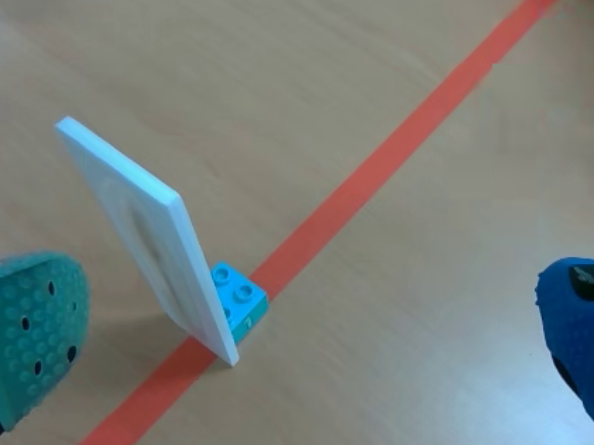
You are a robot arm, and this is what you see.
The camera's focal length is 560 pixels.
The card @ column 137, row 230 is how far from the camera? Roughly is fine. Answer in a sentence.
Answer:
From the viewpoint of this photo, the card @ column 137, row 230 is 22 cm away.
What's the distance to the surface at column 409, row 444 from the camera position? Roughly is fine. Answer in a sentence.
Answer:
The surface at column 409, row 444 appears at a camera distance of 27 cm.
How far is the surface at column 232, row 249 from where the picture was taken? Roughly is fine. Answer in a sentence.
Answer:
The surface at column 232, row 249 is at a depth of 33 cm.
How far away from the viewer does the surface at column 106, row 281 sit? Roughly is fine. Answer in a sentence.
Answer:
Looking through the camera, the surface at column 106, row 281 is about 32 cm away.
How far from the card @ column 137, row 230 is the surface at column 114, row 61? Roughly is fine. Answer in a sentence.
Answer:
A straight line from the surface at column 114, row 61 to the card @ column 137, row 230 would be 23 cm long.
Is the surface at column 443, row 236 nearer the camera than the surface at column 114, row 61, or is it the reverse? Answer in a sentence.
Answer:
Out of the surface at column 443, row 236 and the surface at column 114, row 61, closest to the camera is the surface at column 443, row 236.
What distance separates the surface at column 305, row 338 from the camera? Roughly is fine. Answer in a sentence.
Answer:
The camera's distance to the surface at column 305, row 338 comes out to 30 cm.
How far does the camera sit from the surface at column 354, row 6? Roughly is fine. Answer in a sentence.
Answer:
In camera coordinates, the surface at column 354, row 6 has a depth of 43 cm.
